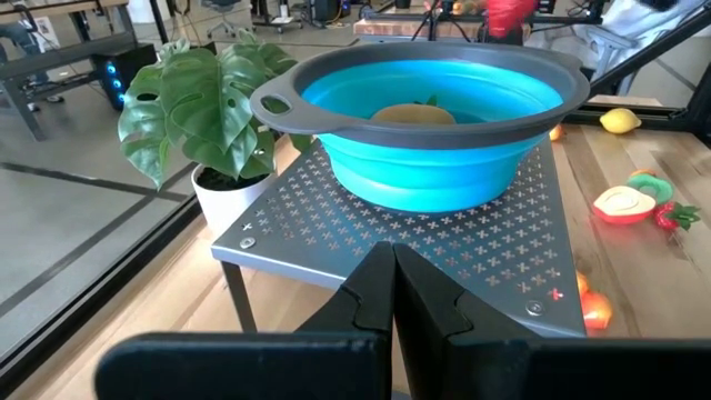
What's the camera's distance to the small red fruit at x=668, y=218?
A. 88.9 centimetres B. 187.9 centimetres C. 397.2 centimetres D. 42.0 centimetres
D
I want the one farther from the camera, the yellow-brown fruit at x=411, y=111 or the spot at pixel x=143, y=217.
A. the spot at pixel x=143, y=217 B. the yellow-brown fruit at x=411, y=111
A
Let me know the depth of the spot at pixel x=392, y=291.
A. 7.7 centimetres B. 26.3 centimetres C. 14.2 centimetres D. 4.2 centimetres
A
What depth would a depth sensor at the camera report for the spot at pixel x=527, y=268?
A. 20.2 centimetres B. 13.4 centimetres
A
Estimate the camera's range to the spot at pixel x=86, y=73.
A. 611.9 centimetres B. 306.4 centimetres C. 76.8 centimetres D. 153.4 centimetres
B
